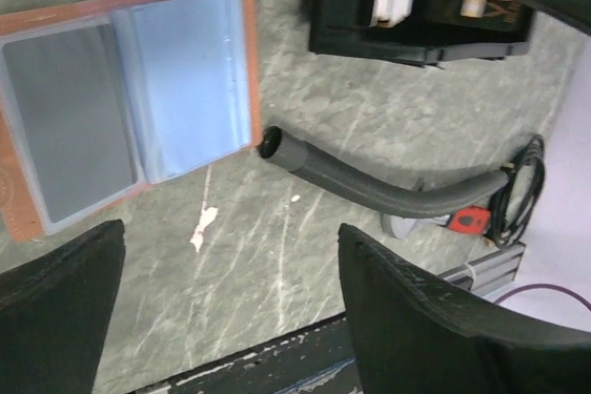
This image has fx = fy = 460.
### Seen from the wrist camera, if a straight sideways move brings the gripper against the dark grey card at (61, 64), which side of the dark grey card at (61, 64), left or right, stays untouched?
a. right b. left
b. left

### Measured horizontally, which side edge of the photo is a longer distance from the dark grey card at (61, 64): left or right?
a. right b. left
a. right

